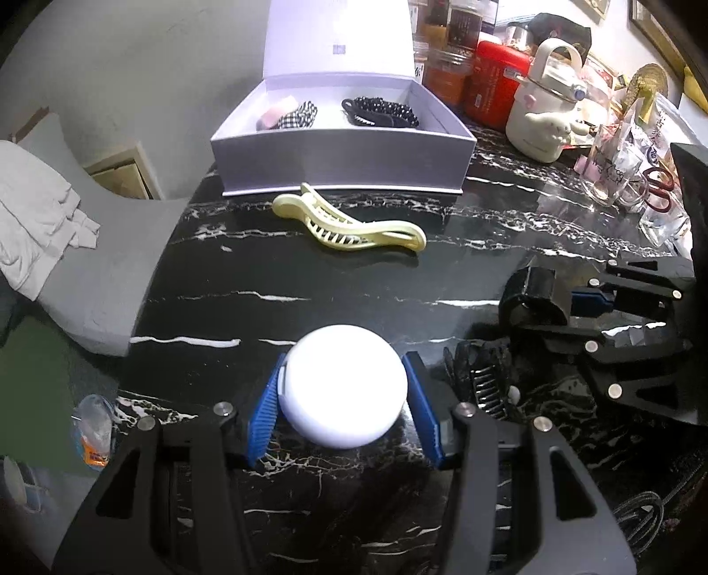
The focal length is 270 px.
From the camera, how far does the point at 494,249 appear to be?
19.4 cm

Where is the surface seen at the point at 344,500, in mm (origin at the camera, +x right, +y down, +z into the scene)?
(-1, 106, 101)

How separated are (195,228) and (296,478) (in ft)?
0.66

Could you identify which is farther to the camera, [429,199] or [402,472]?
[429,199]

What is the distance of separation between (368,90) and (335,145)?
224 mm

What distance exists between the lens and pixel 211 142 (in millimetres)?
178

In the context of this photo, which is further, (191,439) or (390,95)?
(390,95)

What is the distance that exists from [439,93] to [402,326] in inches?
16.87

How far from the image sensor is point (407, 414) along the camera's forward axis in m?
0.13

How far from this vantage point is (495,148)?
1.007 ft

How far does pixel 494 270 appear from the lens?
18.2 centimetres

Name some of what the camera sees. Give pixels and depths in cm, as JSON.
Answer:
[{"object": "black beaded hair clip", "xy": [381, 113], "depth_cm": 28.7}, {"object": "open lavender gift box", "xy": [341, 166], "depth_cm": 21.0}, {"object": "cream ceramic jug", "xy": [544, 106], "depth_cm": 22.1}, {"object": "pale yellow plastic hair clip", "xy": [350, 228], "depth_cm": 17.2}, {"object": "checked scrunchie", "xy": [297, 116], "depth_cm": 25.2}, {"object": "black marble tabletop", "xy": [275, 274], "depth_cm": 17.6}]

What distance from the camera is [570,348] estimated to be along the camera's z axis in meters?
0.10

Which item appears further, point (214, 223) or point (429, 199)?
point (429, 199)

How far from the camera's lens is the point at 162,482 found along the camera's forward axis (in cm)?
4.5

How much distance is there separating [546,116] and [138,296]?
31.30 inches

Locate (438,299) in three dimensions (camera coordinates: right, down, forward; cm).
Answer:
(6.0, 1.0, 16.7)

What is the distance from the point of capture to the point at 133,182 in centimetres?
62.2
